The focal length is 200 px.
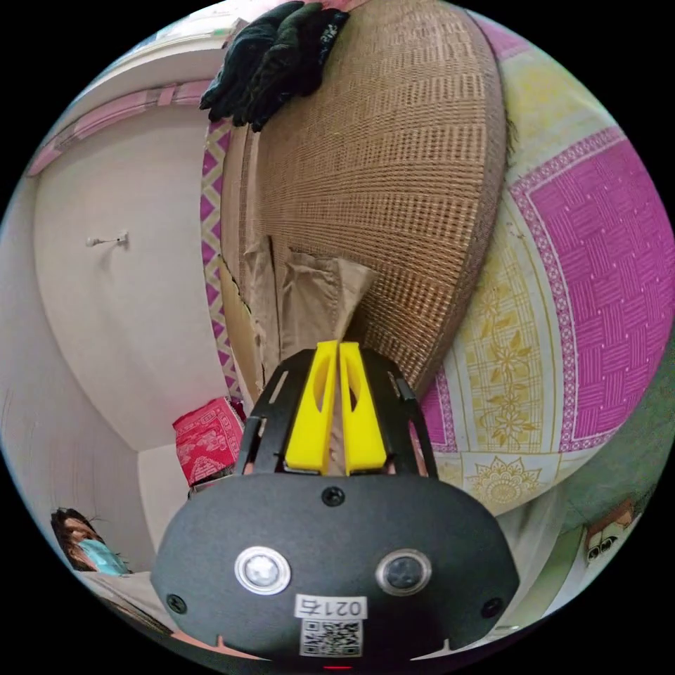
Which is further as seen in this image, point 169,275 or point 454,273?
point 169,275

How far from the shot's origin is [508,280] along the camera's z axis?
13.4cm

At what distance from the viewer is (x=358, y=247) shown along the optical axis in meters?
0.265

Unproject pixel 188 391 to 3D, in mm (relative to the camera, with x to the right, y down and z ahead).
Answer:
(-2168, 668, 2330)

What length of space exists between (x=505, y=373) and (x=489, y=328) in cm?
4.8

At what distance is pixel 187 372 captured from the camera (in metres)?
2.167

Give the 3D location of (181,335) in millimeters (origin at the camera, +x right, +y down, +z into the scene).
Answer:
(-1800, -110, 1859)

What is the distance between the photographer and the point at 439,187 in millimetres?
148

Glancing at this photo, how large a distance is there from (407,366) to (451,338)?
0.073 m

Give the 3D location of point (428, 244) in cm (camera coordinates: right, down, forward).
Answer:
(9.5, -10.6, 18.3)

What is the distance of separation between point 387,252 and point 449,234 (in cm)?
8.3

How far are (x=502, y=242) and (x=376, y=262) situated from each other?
15.6 cm

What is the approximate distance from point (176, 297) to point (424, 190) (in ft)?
7.450

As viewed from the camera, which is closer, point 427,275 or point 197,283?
point 427,275

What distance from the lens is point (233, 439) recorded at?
2.454 metres

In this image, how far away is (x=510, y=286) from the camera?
134 millimetres

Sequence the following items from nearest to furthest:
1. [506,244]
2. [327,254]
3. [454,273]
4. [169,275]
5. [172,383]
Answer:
[506,244] < [454,273] < [327,254] < [169,275] < [172,383]

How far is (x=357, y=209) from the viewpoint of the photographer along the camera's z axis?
0.245 metres

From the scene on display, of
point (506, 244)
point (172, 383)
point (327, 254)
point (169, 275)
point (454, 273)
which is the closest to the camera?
point (506, 244)

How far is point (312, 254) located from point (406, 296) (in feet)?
0.769

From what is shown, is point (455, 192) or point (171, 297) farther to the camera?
point (171, 297)

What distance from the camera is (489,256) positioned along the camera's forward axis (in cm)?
14.1

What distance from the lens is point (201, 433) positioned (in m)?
2.412
